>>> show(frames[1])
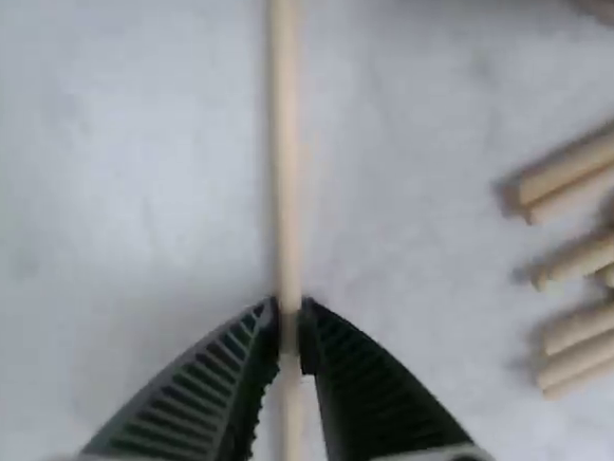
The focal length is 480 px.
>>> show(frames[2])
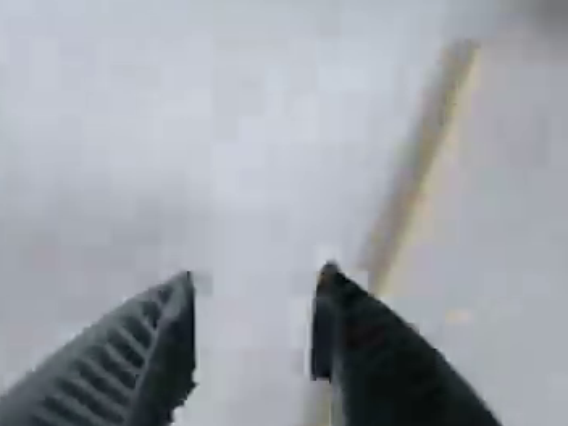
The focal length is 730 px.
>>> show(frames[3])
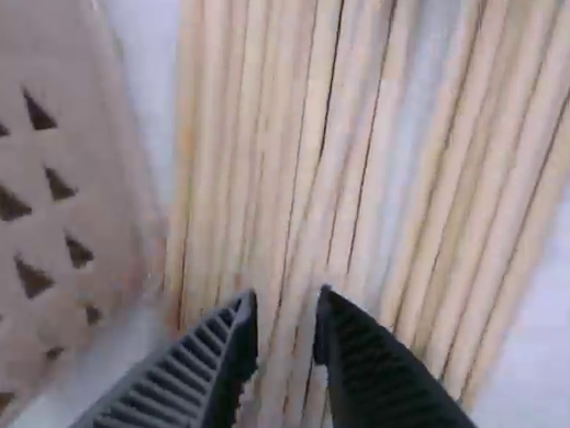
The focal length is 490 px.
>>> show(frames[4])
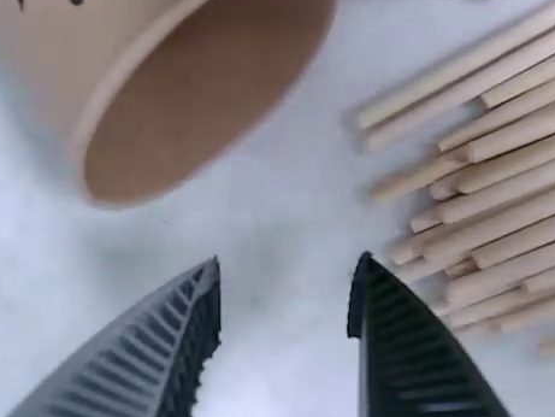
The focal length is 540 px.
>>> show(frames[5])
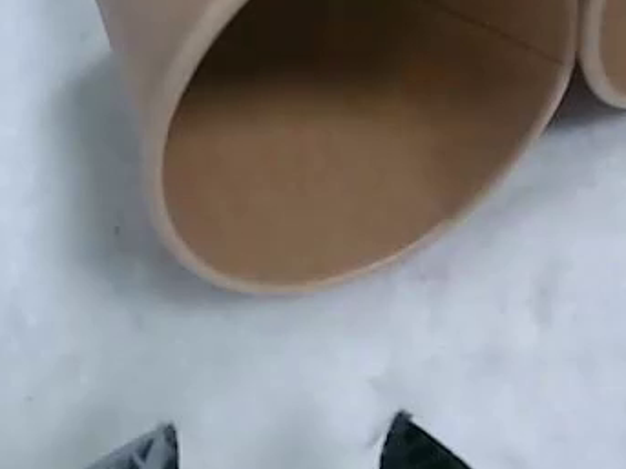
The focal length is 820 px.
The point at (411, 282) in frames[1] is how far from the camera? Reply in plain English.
Seen from the camera, the point at (411, 282) in frames[1] lies at a depth of 0.138 m.

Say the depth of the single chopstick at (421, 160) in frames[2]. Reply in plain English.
The z-distance from the camera to the single chopstick at (421, 160) in frames[2] is 0.177 m.

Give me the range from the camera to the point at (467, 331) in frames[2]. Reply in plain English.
Looking through the camera, the point at (467, 331) in frames[2] is about 0.178 m away.

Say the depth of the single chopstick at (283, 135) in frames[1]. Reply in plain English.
The picture puts the single chopstick at (283, 135) in frames[1] at a depth of 0.126 m.

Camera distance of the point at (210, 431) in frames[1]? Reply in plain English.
The distance from the camera to the point at (210, 431) in frames[1] is 0.089 m.

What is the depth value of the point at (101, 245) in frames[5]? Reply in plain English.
The camera is separated from the point at (101, 245) in frames[5] by 0.174 m.

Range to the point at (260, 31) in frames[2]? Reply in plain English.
Along the camera's viewing axis, the point at (260, 31) in frames[2] is 0.181 m out.

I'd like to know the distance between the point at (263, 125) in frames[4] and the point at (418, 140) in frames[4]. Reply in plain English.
The point at (263, 125) in frames[4] and the point at (418, 140) in frames[4] are 0.044 m apart.

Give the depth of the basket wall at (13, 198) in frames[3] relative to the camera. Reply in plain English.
The depth of the basket wall at (13, 198) in frames[3] is 0.103 m.

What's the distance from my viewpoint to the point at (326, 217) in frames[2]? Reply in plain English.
In camera coordinates, the point at (326, 217) in frames[2] has a depth of 0.181 m.

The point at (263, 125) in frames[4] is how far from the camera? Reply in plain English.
In camera coordinates, the point at (263, 125) in frames[4] has a depth of 0.158 m.

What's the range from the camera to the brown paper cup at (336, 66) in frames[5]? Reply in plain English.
Along the camera's viewing axis, the brown paper cup at (336, 66) in frames[5] is 0.182 m out.

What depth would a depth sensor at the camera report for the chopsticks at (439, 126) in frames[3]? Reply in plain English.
The chopsticks at (439, 126) in frames[3] sits 0.125 m from the camera.

